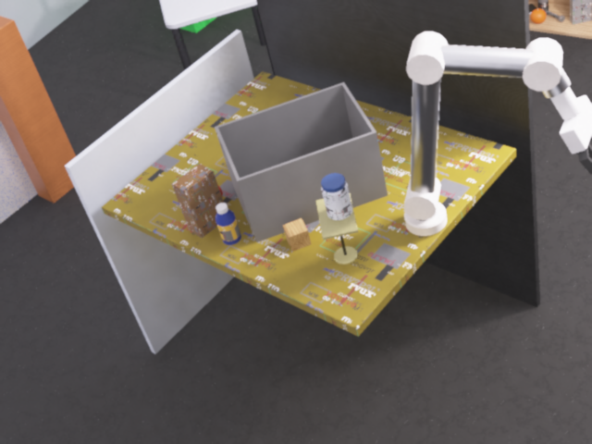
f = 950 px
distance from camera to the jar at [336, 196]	2.28 m
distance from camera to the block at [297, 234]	2.47 m
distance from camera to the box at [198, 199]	2.55 m
